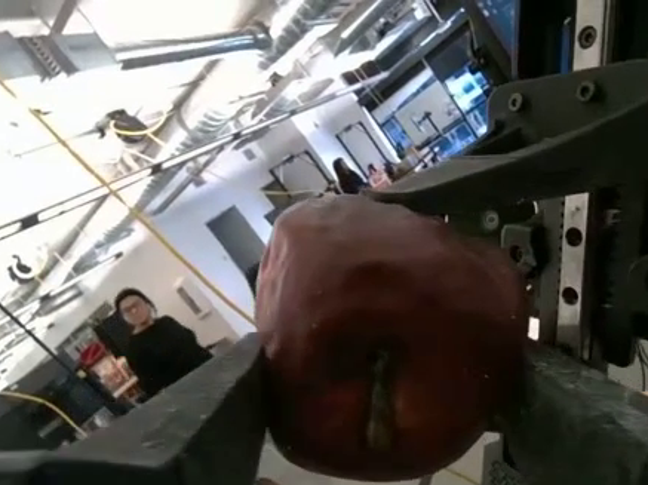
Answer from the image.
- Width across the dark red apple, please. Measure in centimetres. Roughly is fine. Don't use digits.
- five centimetres
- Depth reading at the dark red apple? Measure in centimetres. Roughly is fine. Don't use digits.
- eight centimetres
